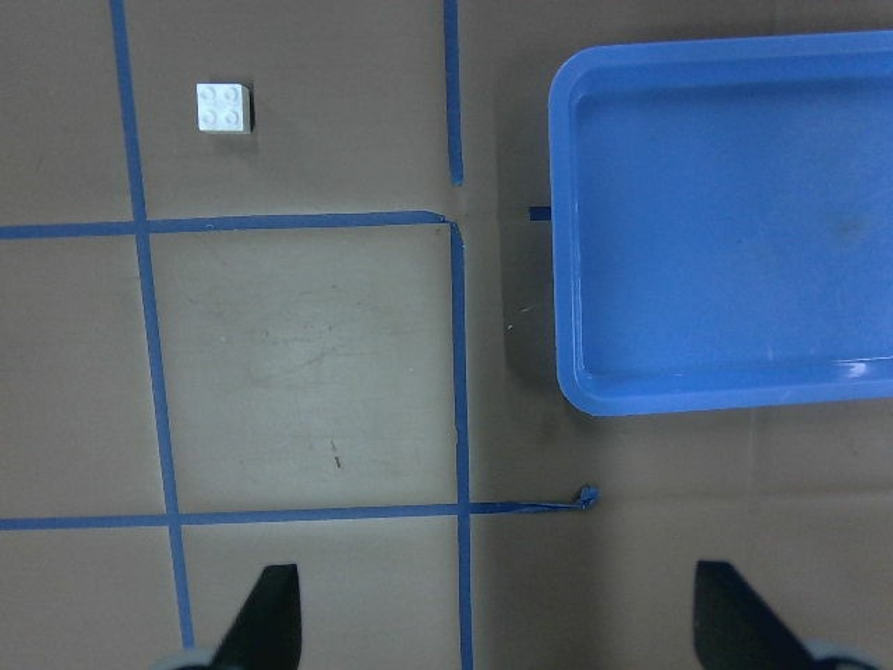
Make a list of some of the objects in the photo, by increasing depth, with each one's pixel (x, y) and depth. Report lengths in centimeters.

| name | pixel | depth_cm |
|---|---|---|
| white toy brick | [221, 108] | 46.1 |
| blue plastic tray | [723, 210] | 49.2 |

